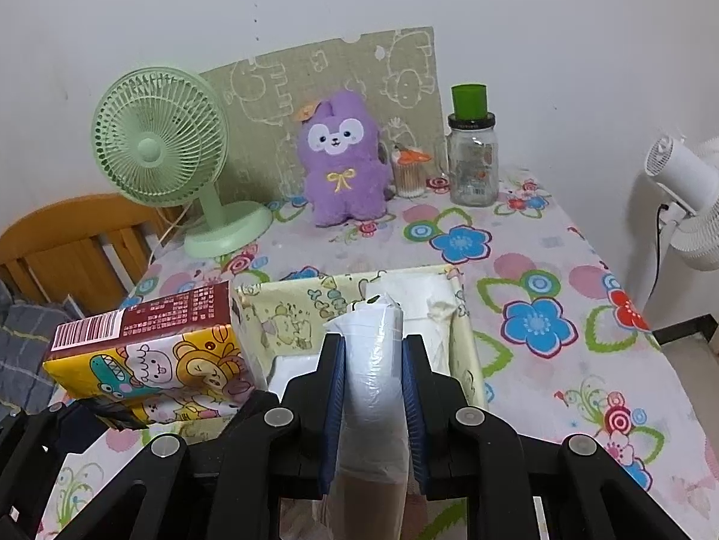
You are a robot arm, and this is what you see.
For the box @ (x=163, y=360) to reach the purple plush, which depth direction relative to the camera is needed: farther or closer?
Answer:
farther
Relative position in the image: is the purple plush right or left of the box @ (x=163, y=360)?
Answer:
right
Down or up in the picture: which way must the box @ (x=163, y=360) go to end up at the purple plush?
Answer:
up
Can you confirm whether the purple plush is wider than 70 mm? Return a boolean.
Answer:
true
